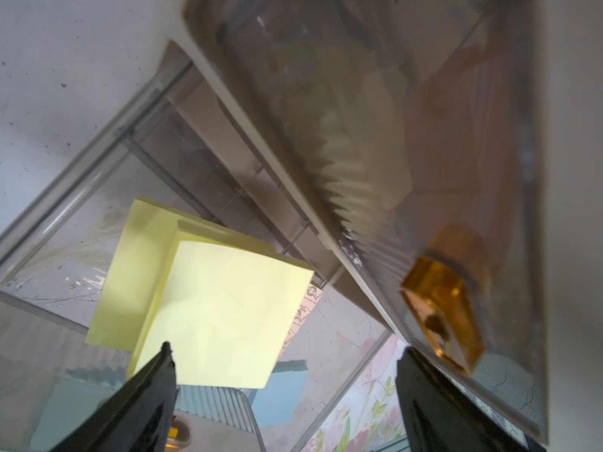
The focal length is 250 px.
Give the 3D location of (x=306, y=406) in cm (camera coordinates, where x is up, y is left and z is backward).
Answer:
(-25.8, -0.6, -39.5)

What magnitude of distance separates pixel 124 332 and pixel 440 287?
0.147 metres

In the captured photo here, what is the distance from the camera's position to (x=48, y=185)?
0.168 metres

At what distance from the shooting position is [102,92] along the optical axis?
17.2 centimetres

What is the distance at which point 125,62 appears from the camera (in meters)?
0.175

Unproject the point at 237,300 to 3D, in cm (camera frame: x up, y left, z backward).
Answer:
(-3.5, 3.3, -12.8)

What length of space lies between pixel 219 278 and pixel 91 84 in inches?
6.51

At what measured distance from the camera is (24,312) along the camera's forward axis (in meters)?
0.178

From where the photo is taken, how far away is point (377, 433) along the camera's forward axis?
1.815 ft

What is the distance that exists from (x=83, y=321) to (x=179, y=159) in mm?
148

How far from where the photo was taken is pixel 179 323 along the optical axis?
12.1cm

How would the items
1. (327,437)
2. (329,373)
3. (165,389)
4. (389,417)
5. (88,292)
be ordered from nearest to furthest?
1. (165,389)
2. (88,292)
3. (329,373)
4. (327,437)
5. (389,417)

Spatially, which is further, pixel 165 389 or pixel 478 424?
pixel 165 389

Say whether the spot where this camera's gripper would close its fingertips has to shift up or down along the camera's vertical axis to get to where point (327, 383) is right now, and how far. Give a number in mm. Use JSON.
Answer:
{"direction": "down", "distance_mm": 185}

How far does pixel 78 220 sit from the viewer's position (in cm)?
18.3

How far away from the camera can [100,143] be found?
0.178 m

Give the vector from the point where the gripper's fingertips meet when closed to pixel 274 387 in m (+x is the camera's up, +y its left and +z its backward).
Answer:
(-0.147, 0.030, -0.235)

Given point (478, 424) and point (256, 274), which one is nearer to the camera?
point (478, 424)

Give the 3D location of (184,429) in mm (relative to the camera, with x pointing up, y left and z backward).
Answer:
(-104, 64, -137)

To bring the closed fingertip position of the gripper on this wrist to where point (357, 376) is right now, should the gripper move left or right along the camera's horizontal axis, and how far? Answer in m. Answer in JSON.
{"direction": "right", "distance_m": 0.102}

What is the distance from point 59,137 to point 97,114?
0.092ft

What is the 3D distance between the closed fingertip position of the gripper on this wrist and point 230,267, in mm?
49

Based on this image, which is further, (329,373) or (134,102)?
(329,373)

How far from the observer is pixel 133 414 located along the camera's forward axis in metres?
0.069

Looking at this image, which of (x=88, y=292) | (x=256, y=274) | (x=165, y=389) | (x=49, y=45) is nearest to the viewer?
(x=165, y=389)

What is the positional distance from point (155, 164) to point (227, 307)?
141 millimetres

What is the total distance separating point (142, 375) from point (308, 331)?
0.979 ft
